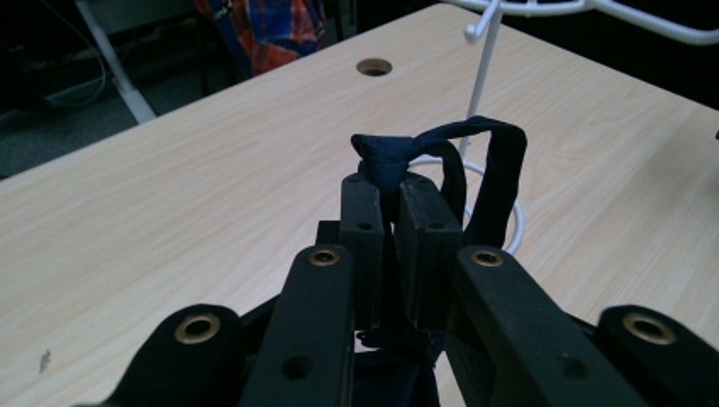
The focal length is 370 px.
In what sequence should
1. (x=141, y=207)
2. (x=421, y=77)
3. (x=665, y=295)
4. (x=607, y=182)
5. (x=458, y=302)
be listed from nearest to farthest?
(x=458, y=302) → (x=665, y=295) → (x=141, y=207) → (x=607, y=182) → (x=421, y=77)

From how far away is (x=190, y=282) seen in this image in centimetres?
29.4

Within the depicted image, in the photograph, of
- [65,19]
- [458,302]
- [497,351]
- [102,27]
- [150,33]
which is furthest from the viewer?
[150,33]

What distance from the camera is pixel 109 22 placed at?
1.446m

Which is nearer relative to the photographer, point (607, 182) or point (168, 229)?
point (168, 229)

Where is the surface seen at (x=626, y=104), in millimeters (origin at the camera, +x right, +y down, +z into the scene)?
(338, -126, 462)

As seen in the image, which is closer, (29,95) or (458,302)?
(458,302)

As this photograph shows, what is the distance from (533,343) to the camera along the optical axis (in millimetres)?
54

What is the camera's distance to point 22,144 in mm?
1432

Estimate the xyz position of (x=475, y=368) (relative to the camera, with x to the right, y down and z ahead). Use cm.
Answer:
(2.2, 3.2, 7.0)

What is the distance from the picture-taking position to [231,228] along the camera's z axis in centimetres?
33.0

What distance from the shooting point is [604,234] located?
32.8 cm

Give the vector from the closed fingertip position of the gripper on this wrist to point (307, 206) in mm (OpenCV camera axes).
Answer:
(-59, 0, 236)

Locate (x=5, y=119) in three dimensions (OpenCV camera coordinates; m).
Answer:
(-1.476, -0.352, 1.528)

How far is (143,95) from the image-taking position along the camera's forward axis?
1.593 meters

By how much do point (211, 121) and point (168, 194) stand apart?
0.116 metres

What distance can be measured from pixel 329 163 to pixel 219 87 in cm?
140.6

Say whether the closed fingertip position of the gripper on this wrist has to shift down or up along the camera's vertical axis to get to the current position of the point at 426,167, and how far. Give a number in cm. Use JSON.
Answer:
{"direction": "up", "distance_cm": 4.0}

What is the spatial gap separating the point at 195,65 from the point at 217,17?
89.3 cm

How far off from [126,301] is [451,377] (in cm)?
25.0

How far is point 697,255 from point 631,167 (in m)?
0.110

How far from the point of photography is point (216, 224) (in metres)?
0.332

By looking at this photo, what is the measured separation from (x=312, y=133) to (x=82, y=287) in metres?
0.257

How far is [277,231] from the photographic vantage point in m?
0.328

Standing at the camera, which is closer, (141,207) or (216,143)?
(141,207)

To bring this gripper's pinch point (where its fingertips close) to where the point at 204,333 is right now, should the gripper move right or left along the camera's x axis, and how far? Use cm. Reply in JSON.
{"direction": "left", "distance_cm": 3.7}

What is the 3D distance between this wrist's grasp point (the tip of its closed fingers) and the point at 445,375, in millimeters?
187
